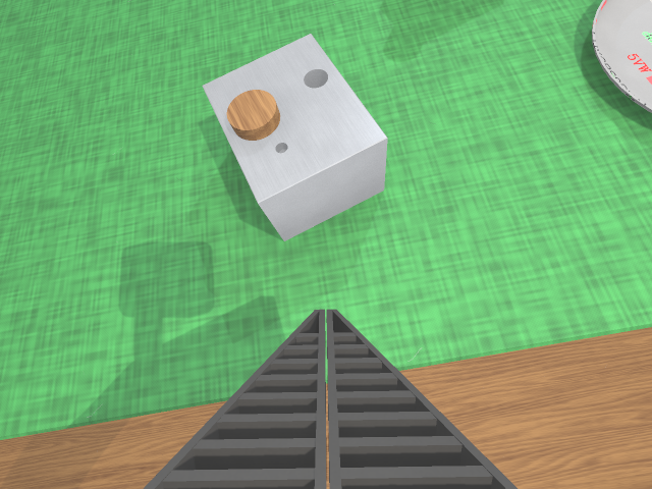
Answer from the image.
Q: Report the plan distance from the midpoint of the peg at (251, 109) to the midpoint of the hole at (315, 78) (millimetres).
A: 45
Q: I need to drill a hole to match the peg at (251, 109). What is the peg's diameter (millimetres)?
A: 29
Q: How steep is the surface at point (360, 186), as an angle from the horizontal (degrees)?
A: 90
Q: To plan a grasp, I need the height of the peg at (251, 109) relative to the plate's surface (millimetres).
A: 9
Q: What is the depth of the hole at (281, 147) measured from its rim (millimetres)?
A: 6
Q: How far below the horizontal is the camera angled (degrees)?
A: 68
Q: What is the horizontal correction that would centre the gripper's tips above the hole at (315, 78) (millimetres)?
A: 152
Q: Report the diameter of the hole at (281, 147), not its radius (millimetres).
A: 7
